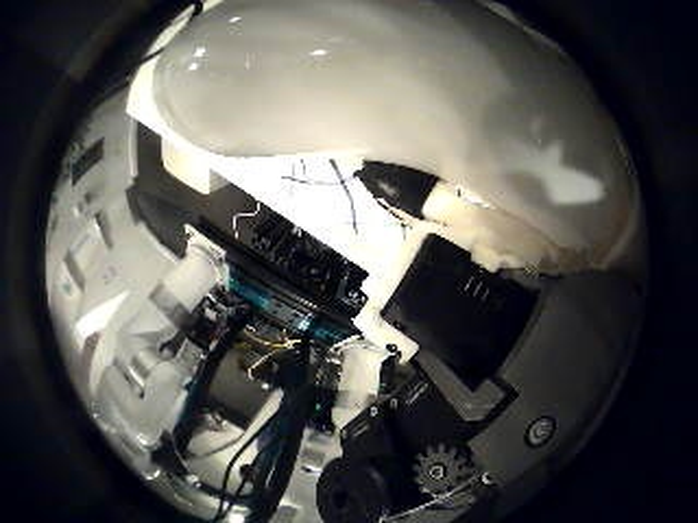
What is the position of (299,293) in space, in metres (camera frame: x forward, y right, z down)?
(0.340, -0.099, 0.077)

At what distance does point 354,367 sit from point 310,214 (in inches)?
14.31

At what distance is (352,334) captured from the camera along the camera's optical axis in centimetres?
38.2

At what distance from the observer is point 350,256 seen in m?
0.32

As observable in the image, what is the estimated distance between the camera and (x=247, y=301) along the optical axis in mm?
397

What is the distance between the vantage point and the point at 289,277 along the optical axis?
13.30 inches

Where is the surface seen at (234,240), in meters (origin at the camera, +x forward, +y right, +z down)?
(0.312, -0.239, -0.034)

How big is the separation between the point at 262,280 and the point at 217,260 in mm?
115

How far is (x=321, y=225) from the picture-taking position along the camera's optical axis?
0.29 metres

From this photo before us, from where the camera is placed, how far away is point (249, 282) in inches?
13.46

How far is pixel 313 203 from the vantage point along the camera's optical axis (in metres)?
0.26

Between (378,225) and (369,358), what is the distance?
0.33 meters

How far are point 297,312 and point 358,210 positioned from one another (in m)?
0.27

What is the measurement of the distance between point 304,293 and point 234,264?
0.17 metres

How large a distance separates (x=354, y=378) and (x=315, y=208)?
384 millimetres

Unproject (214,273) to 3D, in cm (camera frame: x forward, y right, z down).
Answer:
(31.0, -29.6, 3.8)

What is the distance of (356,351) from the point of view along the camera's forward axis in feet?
1.28

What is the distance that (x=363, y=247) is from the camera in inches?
11.68
